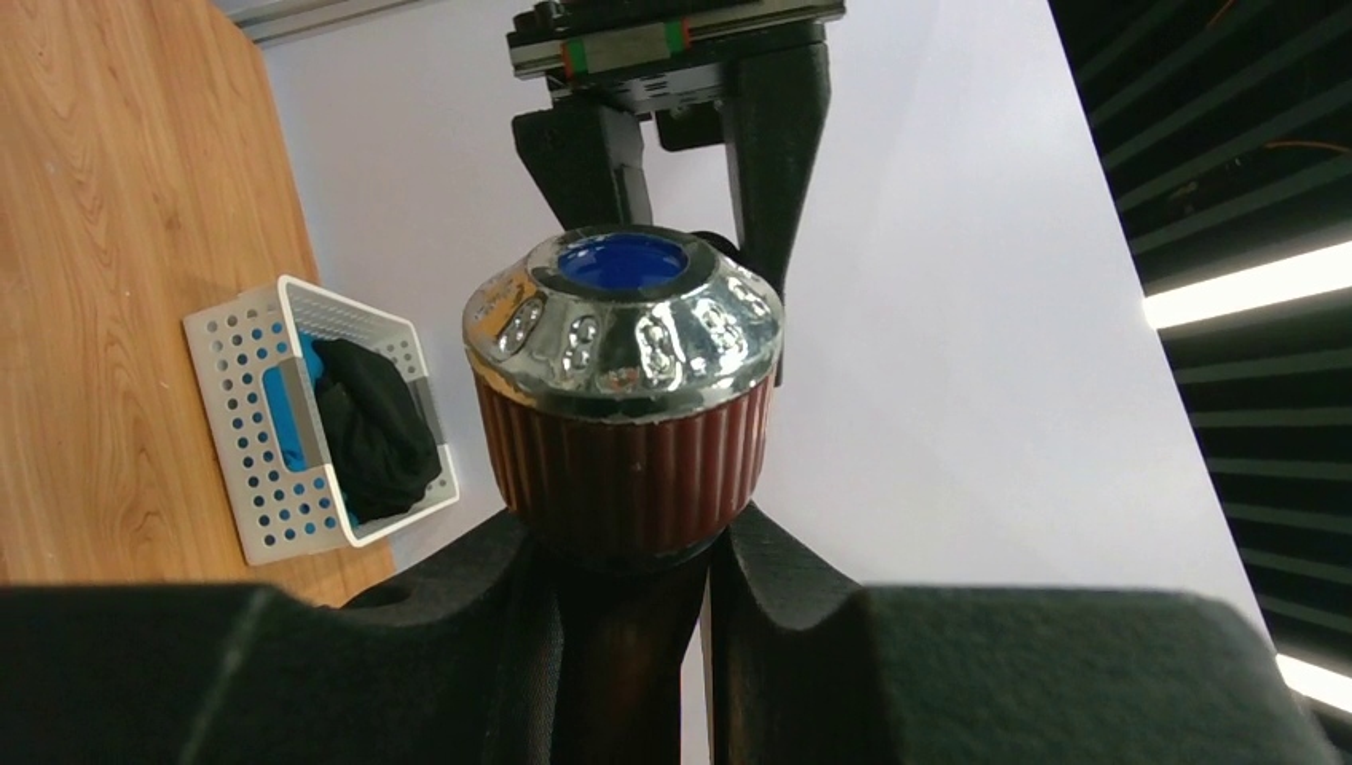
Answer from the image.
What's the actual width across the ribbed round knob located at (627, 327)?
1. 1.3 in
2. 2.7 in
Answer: 1.
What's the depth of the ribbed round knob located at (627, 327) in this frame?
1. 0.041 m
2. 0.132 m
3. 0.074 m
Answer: 3.
